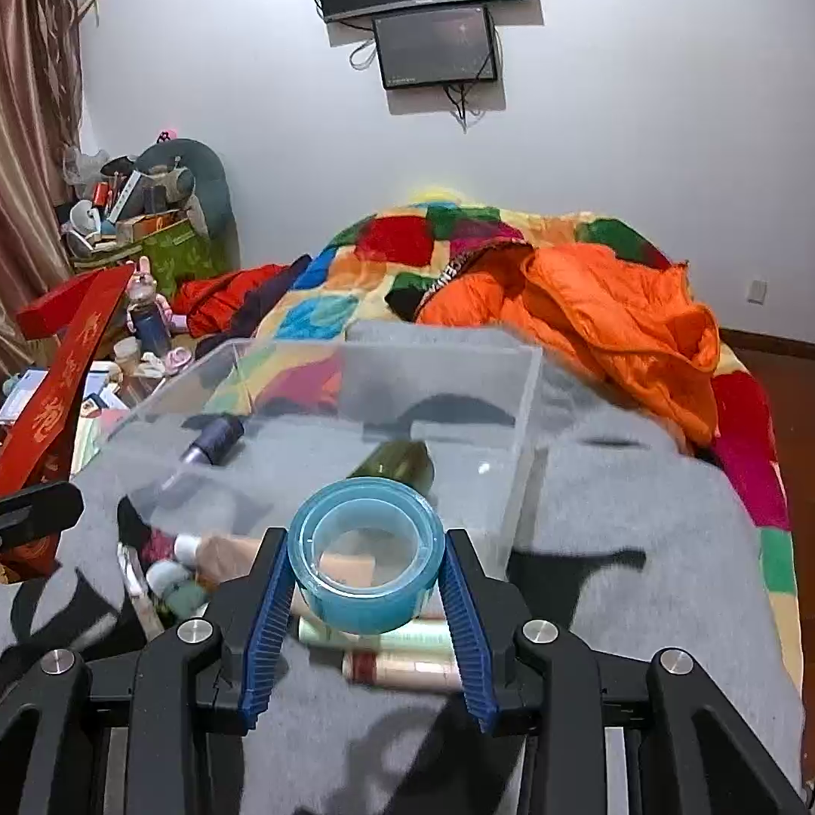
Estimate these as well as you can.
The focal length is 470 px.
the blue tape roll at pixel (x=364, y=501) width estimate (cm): 3.8
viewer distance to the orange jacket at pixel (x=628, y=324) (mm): 434
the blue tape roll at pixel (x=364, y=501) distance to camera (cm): 12.2
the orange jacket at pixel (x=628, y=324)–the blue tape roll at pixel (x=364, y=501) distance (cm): 44.3
